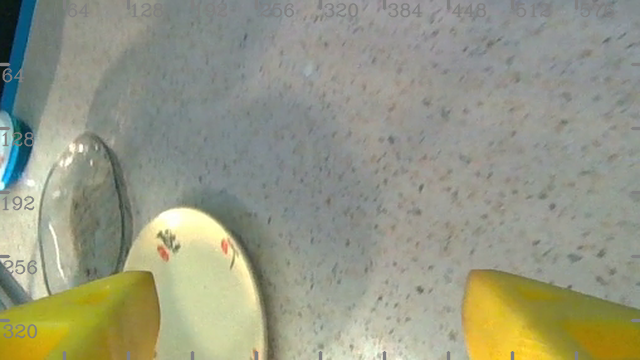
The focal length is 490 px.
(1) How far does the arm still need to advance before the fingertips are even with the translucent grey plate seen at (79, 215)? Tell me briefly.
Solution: 0.292 m more.
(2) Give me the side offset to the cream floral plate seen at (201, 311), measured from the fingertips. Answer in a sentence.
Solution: It comes to 0.069 m to the left.
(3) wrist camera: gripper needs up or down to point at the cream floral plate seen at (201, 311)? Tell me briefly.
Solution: Down, as the camera sees it.
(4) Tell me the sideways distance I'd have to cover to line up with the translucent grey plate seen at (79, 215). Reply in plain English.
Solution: For the translucent grey plate seen at (79, 215): 0.207 m to the left.
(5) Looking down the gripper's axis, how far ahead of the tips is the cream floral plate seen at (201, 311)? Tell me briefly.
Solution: 0.166 m from the fingertips.
